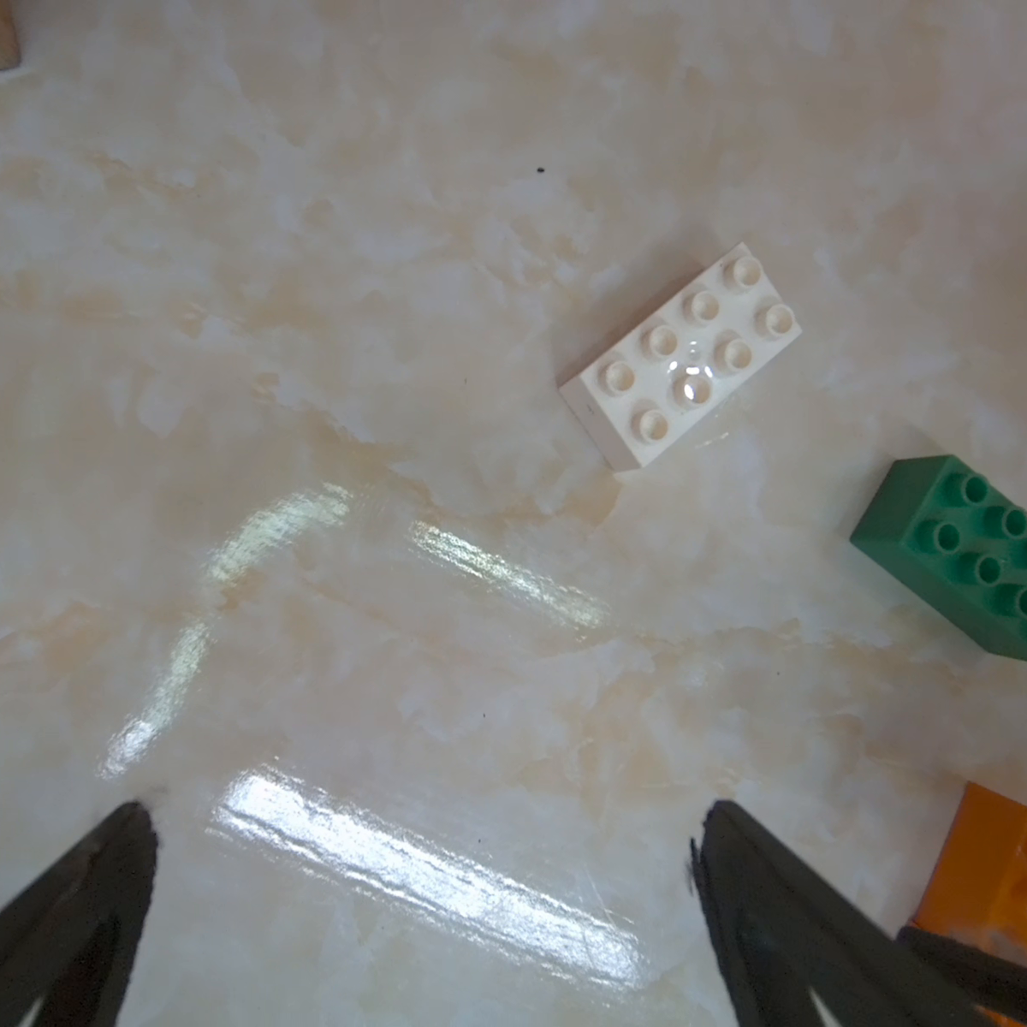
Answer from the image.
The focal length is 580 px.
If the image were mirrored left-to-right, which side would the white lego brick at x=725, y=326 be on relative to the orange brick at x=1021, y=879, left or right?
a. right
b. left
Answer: a
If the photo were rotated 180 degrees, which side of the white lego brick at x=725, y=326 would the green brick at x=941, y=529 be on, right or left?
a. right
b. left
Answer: b
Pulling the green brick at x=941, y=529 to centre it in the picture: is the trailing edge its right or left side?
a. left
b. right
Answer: b
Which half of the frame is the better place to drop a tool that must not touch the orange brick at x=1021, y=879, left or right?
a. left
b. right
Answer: a
